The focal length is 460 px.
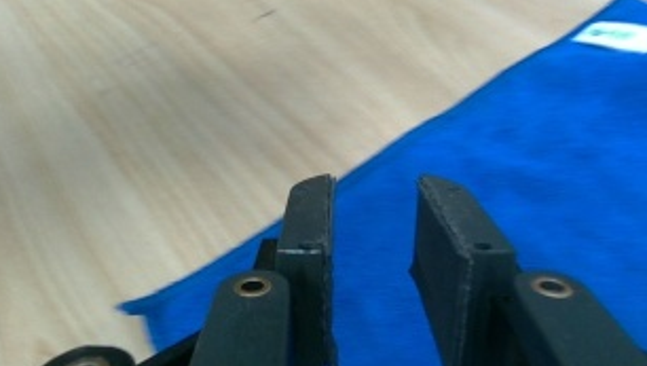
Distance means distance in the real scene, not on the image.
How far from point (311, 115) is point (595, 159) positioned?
0.126 meters

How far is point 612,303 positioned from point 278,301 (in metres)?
0.140

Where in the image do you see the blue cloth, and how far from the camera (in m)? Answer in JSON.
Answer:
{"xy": [565, 206], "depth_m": 0.177}

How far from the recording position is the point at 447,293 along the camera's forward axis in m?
0.079

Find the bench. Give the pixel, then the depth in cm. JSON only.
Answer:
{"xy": [100, 121], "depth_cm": 23.2}

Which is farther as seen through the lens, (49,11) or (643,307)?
(49,11)

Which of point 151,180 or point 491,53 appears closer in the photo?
point 151,180

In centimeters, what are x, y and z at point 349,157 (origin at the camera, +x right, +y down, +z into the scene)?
(1.2, -1.1, 20.4)

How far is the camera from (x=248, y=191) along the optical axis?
198mm

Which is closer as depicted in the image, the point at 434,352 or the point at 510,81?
the point at 434,352

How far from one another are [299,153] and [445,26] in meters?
0.116

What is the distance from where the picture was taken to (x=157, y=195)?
20.1cm

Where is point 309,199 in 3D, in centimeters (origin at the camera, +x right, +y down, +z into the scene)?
(-0.3, 0.3, 9.3)

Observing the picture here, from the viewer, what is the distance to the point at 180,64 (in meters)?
0.254

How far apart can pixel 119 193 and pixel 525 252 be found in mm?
169

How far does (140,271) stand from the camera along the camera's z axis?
179 millimetres

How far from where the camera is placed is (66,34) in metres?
0.281

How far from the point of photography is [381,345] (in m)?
0.152

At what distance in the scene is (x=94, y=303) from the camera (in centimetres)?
17.3
